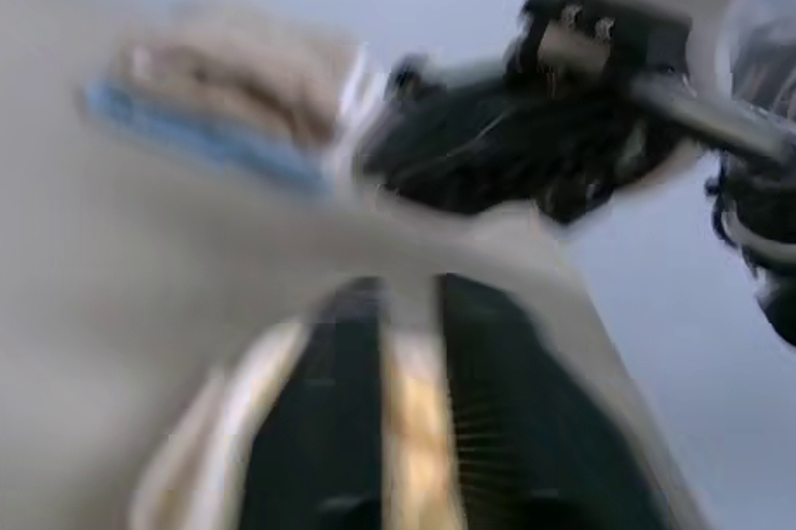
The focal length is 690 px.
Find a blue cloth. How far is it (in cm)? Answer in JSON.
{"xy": [225, 145], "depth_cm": 41.7}
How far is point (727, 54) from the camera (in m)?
0.183
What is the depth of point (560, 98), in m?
0.188
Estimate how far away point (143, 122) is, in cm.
41.2
